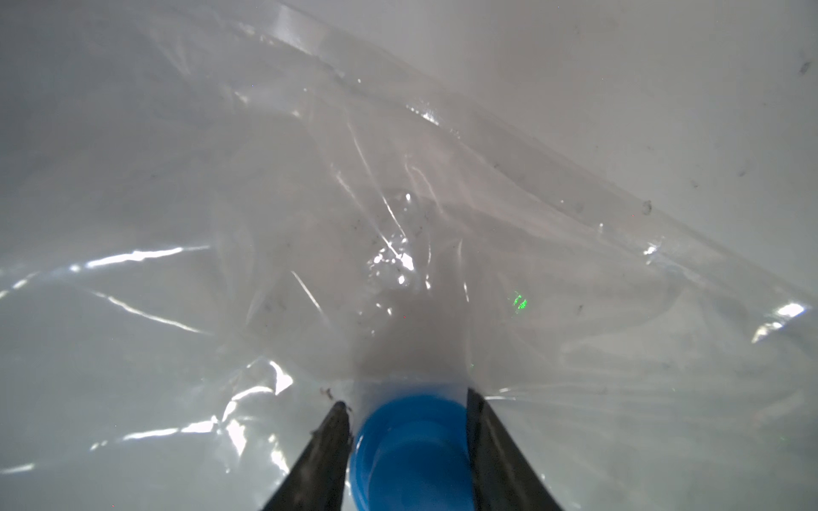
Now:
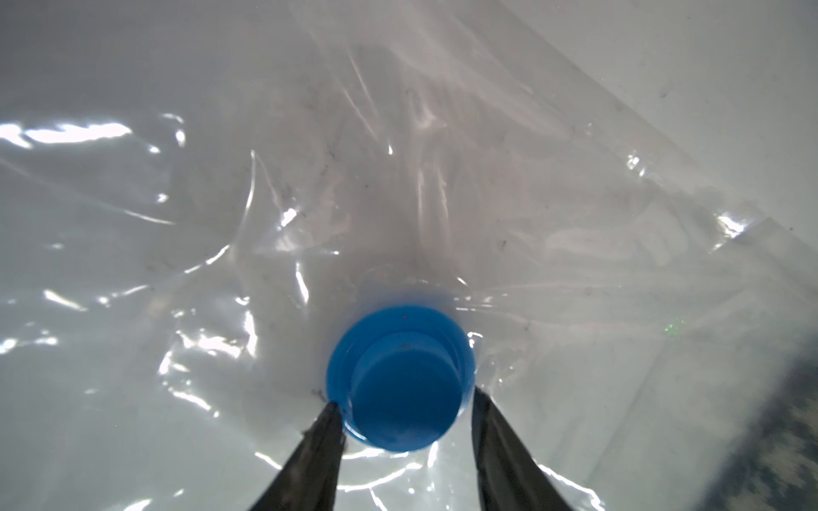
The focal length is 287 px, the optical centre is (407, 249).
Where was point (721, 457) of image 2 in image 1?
out of view
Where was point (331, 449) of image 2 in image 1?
on the gripper
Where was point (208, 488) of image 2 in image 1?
out of view
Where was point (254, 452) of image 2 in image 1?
hidden
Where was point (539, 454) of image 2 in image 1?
out of view
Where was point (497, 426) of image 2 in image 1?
on the gripper
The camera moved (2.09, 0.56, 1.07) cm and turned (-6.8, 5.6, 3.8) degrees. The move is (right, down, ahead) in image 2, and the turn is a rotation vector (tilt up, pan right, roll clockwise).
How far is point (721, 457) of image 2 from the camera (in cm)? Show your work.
In image 1: out of view, so can't triangulate
Estimated depth ~ 14.2 cm
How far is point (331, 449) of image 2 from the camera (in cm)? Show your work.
In image 1: it moves with the camera, so can't triangulate
Estimated depth ~ 8.0 cm
